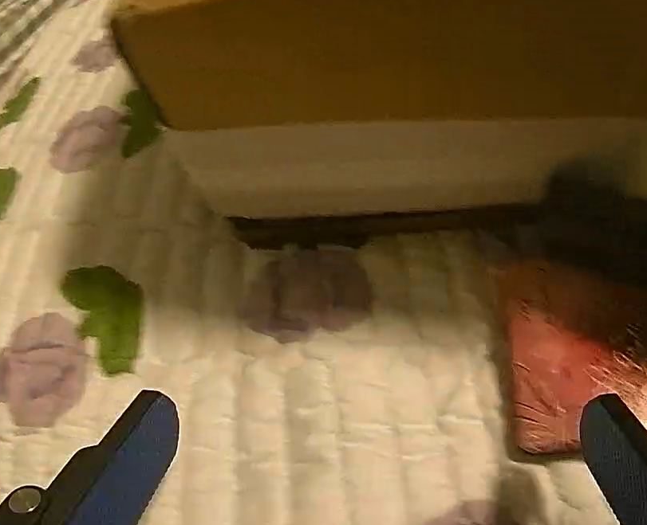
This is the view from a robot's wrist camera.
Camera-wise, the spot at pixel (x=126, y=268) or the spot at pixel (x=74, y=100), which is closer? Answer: spot at pixel (x=126, y=268)
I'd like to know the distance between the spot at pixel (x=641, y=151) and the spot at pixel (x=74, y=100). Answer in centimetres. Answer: 27.1
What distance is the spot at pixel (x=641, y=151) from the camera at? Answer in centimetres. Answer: 12.6
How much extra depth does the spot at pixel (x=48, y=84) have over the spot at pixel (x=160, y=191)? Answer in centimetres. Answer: 6.5
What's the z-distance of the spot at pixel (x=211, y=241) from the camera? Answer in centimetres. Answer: 18.5
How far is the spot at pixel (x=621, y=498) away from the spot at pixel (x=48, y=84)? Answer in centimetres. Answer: 33.5
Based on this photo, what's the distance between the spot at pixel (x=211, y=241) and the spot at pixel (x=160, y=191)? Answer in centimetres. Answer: 3.3
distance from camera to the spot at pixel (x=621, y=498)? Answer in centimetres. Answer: 7.8
